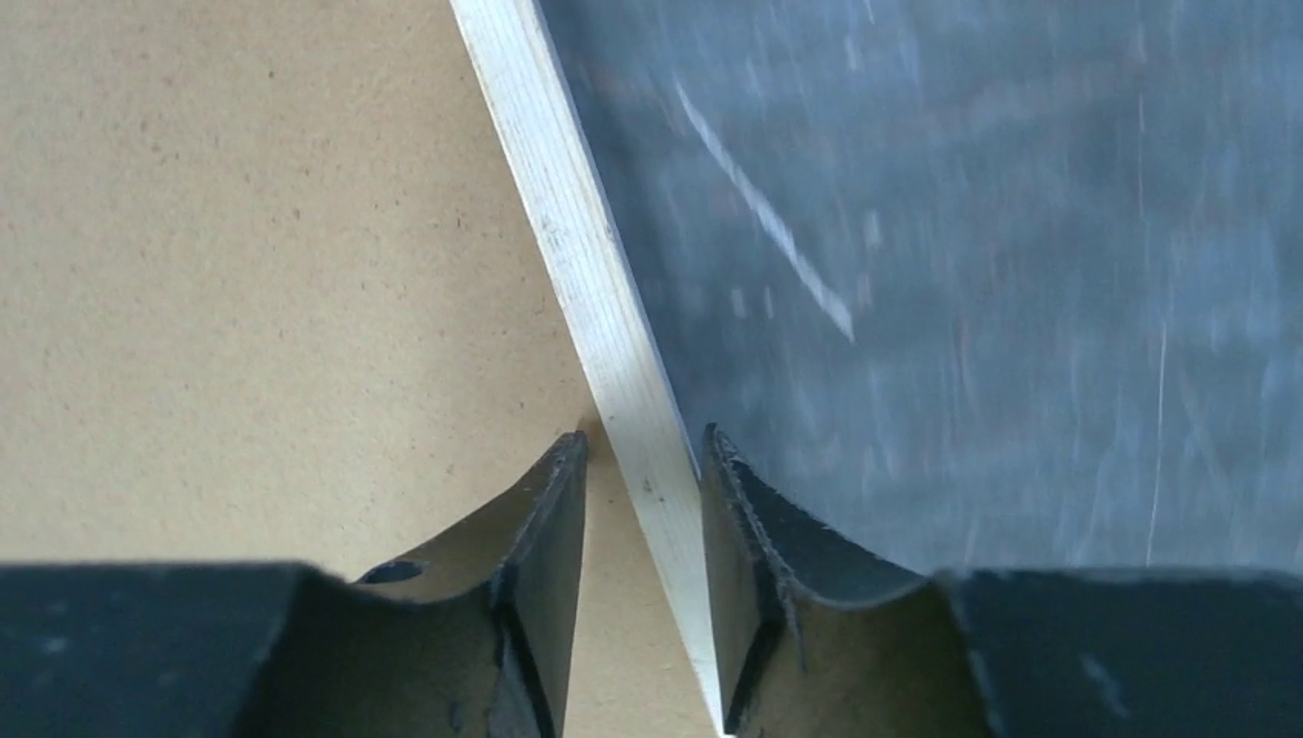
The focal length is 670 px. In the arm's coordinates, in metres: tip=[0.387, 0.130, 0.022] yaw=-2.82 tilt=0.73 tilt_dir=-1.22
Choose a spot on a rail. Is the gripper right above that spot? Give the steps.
Rail: at (567, 231)
Spot straight below the gripper: (641, 440)
Gap right in the picture: about -0.017 m
Gap up in the picture: about 0.047 m
Picture right, in the arm's axes = (cos(yaw), sin(yaw)) = (cos(-2.82), sin(-2.82)) = (-0.949, -0.316)
Picture up, in the arm's axes = (-sin(yaw), cos(yaw)) = (0.316, -0.949)
Move = gap right * picture right + gap up * picture up = -0.017 * (-0.949, -0.316) + 0.047 * (0.316, -0.949) = (0.031, -0.039) m
Goal = tip + move = (0.387, 0.130) + (0.031, -0.039) = (0.418, 0.091) m
Distance to move = sqrt(0.031^2 + (-0.039)^2) = 0.050 m
Lined up (within 0.02 m)? 0.050 >= 0.02, so no
